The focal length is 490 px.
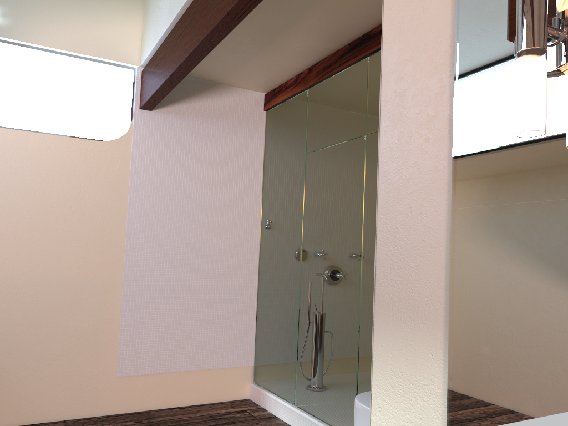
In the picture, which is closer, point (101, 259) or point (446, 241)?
point (446, 241)

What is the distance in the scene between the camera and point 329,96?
10.8ft

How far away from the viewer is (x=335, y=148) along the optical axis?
3.16m

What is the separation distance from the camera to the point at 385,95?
1.13m

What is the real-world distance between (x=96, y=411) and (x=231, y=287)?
1296 millimetres

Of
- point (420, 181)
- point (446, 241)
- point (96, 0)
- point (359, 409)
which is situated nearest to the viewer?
point (446, 241)

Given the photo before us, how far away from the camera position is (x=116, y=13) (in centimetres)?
361

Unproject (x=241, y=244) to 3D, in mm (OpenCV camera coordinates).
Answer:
(-346, 94, 3959)

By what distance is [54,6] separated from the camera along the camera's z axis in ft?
11.2

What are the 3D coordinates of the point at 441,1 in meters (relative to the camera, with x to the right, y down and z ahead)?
(0.32, -0.47, 1.01)

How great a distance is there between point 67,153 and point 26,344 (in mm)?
1300

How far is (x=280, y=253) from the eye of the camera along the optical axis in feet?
12.2

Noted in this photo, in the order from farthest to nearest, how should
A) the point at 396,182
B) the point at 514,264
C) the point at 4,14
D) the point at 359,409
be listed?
1. the point at 4,14
2. the point at 359,409
3. the point at 396,182
4. the point at 514,264

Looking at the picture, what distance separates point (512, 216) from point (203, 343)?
3283 mm

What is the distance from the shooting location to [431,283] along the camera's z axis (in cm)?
96

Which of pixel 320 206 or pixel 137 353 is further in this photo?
pixel 137 353

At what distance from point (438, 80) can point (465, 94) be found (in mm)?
100

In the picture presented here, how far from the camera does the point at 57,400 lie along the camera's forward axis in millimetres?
3318

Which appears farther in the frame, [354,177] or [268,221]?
[268,221]

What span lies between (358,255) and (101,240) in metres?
1.82

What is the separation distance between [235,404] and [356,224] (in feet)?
6.11

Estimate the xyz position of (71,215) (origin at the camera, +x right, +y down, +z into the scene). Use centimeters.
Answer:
(-146, -12, 336)

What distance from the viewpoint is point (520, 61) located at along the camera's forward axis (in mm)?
717
